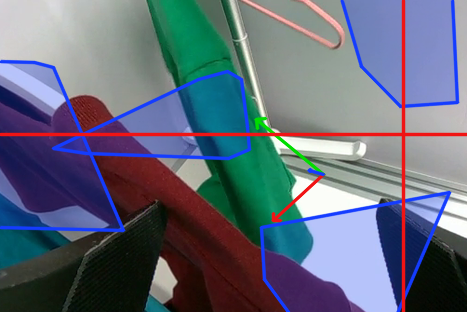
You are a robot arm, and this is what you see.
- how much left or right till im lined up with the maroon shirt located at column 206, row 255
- left: 2.6cm
